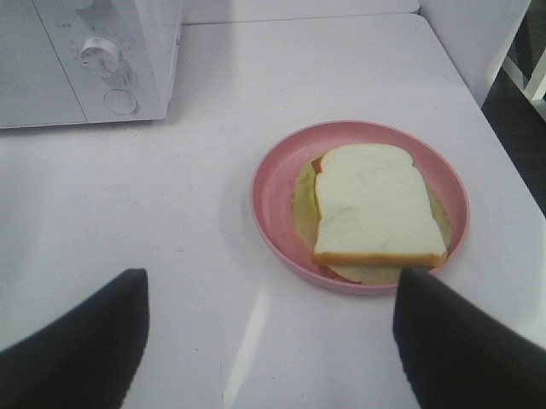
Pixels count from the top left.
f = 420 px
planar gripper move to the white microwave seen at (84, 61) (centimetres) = left by 18.1; up by 3.7
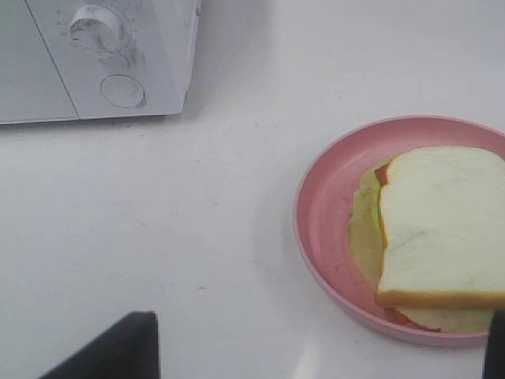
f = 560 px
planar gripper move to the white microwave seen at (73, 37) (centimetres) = left by 18.1; up by 3.7
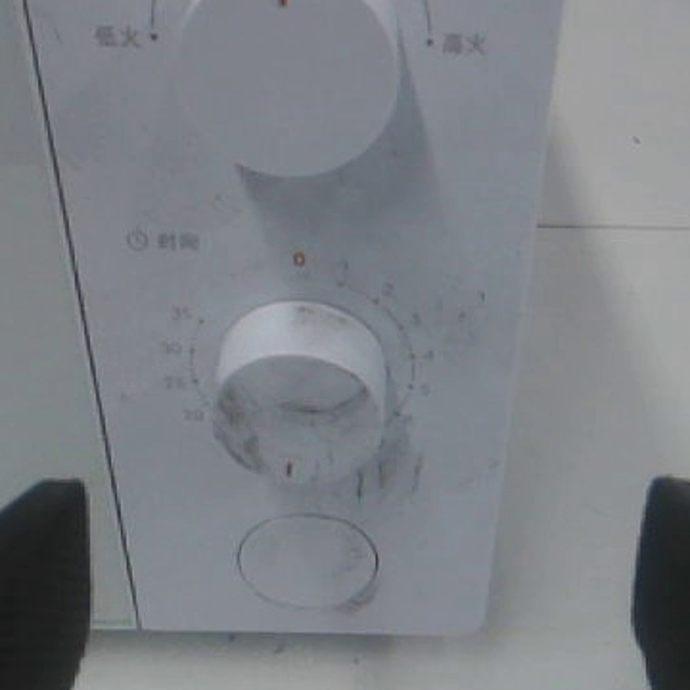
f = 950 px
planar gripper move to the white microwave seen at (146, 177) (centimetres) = left by 4.1; up by 2.8
